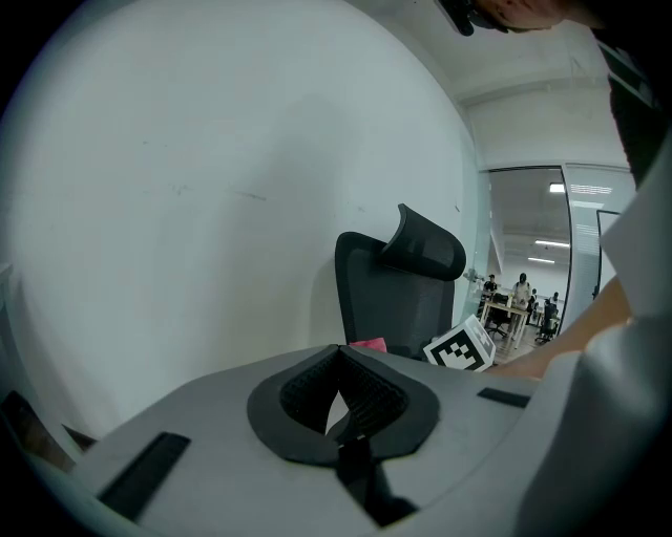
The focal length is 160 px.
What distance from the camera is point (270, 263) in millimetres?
323

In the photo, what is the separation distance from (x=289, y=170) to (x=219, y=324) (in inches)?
14.55

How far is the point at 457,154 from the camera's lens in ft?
2.763

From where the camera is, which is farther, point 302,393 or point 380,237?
point 380,237

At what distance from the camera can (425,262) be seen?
0.426m

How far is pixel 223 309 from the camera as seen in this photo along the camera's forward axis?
0.910 ft

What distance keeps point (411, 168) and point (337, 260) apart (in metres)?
0.544

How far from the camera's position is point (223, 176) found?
0.252 m

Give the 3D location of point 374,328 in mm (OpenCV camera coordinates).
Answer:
(94, 153, 378)

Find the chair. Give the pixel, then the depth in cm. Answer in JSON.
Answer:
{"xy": [394, 295], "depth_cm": 41.5}

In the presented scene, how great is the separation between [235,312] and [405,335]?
45.0cm

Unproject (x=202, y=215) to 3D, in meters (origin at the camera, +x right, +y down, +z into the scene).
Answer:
(-0.258, -0.101, 0.241)

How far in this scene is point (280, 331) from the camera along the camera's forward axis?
1.126 feet

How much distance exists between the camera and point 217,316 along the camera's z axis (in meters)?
0.272

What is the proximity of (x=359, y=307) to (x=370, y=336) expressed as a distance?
0.261ft

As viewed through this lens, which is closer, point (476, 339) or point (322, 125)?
point (476, 339)

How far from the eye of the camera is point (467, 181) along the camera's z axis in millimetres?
941
